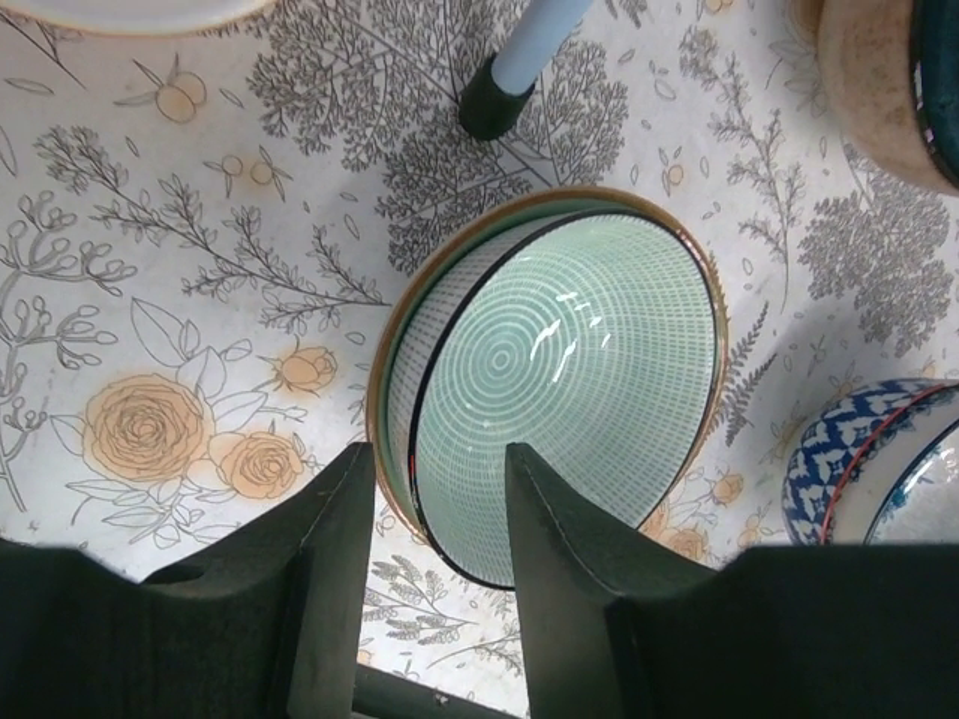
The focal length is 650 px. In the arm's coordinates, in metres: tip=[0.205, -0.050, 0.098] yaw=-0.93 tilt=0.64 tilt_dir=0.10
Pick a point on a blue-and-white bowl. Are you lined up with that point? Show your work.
Blue-and-white bowl: at (839, 435)
Where the gripper would land if it went straight down: (355, 340)
Error right in the image ≈ 0.198 m
Error up in the image ≈ -0.050 m
Image right, in the arm's axes = (cos(yaw), sin(yaw)) = (cos(-0.93), sin(-0.93)) = (0.598, -0.802)
Image up, in the arm's axes = (-sin(yaw), cos(yaw)) = (0.802, 0.598)
Move = error right · image right + error up · image up = 0.198 · (0.598, -0.802) + (-0.050) · (0.802, 0.598) = (0.078, -0.189) m
Target = tip + move = (0.205, -0.050) + (0.078, -0.189) = (0.283, -0.239) m
Length of the move = √(0.078² + (-0.189)²) = 0.204 m
Lined up (within 0.02 m)? 0.204 ≥ 0.02, so no
